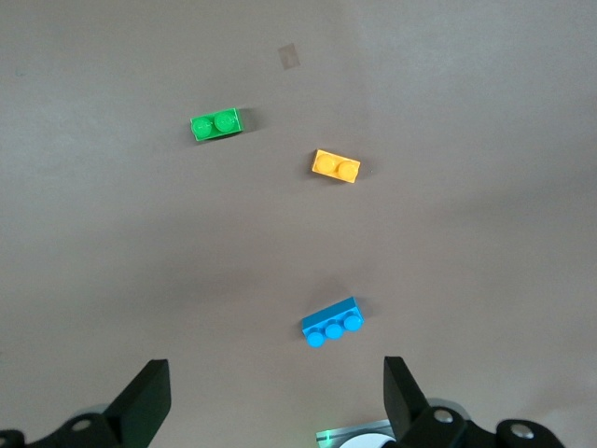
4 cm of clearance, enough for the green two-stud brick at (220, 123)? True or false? true
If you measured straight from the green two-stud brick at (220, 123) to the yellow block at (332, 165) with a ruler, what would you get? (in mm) about 158 mm
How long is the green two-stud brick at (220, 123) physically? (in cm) about 6.5 cm
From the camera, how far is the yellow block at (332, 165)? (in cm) about 49.6 cm
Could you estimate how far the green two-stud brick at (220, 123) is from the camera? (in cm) about 47.0 cm
